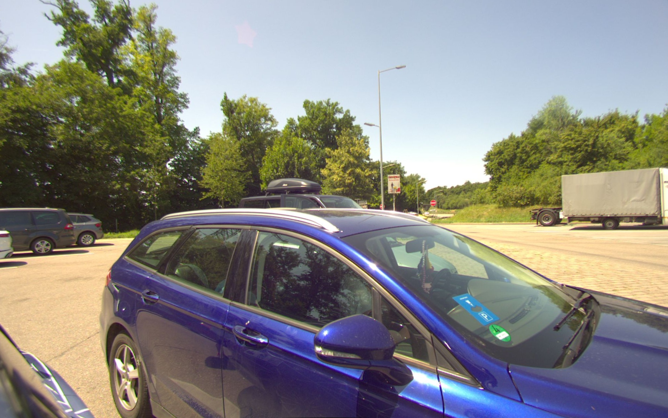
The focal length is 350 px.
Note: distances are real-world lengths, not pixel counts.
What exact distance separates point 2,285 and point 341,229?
8.67m

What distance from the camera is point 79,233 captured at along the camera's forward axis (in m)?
15.7

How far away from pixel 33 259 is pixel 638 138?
50.5 m

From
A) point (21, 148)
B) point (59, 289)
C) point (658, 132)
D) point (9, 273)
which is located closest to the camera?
point (59, 289)

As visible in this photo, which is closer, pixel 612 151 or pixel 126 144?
pixel 126 144

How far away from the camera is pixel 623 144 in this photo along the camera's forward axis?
36585mm

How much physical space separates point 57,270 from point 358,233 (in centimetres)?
1007

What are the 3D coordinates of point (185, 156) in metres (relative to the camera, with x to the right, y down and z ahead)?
(-15.78, -5.50, 38.11)

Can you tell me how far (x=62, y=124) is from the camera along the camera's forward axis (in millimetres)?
24696

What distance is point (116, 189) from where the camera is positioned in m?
24.2

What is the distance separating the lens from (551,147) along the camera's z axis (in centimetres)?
4456

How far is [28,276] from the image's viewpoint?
842cm

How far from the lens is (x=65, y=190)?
24.9 m

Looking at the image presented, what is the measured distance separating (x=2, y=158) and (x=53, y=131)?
3093 millimetres

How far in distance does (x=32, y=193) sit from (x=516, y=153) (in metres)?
49.0

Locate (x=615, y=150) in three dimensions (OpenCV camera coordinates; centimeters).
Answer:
(2971, -573, 3593)

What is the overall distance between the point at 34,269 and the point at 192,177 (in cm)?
2826

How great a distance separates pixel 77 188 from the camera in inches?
946

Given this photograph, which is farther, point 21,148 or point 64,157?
point 64,157

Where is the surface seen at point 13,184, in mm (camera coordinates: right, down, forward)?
(-19203, -1363, 21166)

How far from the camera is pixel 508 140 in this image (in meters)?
48.0

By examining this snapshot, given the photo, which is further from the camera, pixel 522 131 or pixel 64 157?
pixel 522 131

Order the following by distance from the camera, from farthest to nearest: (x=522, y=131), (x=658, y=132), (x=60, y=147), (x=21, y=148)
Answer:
(x=522, y=131) > (x=658, y=132) > (x=60, y=147) > (x=21, y=148)
